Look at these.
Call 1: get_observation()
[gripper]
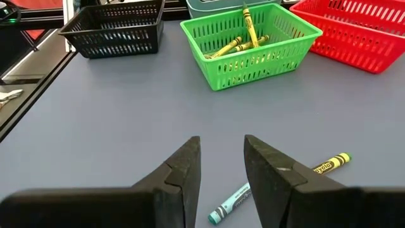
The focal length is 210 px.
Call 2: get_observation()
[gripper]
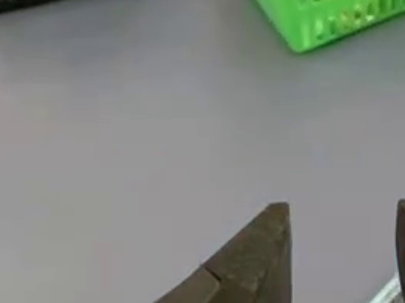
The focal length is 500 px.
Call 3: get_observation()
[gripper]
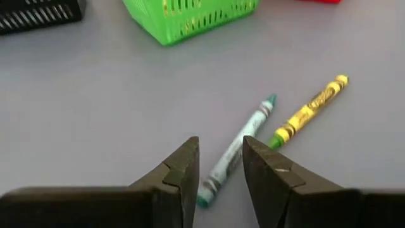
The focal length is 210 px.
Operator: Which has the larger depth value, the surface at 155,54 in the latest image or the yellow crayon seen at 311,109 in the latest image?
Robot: the surface at 155,54 in the latest image
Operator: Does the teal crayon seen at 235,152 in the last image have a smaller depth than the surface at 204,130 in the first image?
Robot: yes
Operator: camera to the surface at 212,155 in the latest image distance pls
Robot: roughly 12.6 cm
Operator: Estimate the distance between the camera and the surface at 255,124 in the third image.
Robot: roughly 13.4 cm
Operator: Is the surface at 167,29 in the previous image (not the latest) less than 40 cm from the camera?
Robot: yes
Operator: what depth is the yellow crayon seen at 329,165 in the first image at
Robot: roughly 18.2 cm
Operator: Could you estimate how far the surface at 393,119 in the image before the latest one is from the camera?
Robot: roughly 20.8 cm
